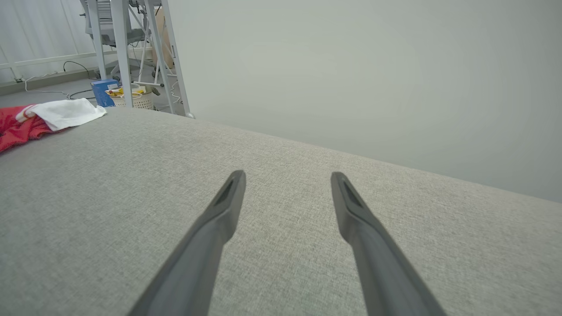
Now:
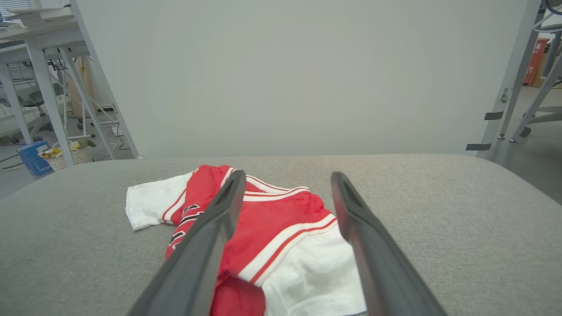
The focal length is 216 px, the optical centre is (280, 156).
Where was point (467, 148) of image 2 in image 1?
out of view
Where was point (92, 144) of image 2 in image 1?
[156, 92]
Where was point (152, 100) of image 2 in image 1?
[213, 47]
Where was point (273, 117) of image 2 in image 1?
[367, 97]
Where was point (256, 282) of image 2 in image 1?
out of view
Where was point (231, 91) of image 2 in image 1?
[316, 49]
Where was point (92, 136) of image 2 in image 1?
[161, 85]
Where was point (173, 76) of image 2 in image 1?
[243, 16]
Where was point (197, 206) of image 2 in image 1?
hidden
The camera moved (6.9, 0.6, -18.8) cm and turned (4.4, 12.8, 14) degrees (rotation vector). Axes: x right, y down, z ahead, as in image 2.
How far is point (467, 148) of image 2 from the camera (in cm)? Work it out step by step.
Same point in image 1: out of view, so can't triangulate
Estimated depth ≈ 61.5 cm
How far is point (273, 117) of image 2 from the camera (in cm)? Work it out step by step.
Same point in image 1: (367, 97)
Lens distortion: small
With the camera's turn undone = (367, 97) rotated by (-4.4, -12.8, -14) degrees = (301, 105)
Shift in x = 301 - 273 = 28 px
Pixels from centre = 301 - 280 = 21 px
Depth = (focal length * move right - pixels from centre * move ahead) / shift = (216 * 6.9 - 21 * (-18.8)) / 28 = (1490.4 - (-394.8)) / 28 = 1885.2 / 28 = 67.3 cm
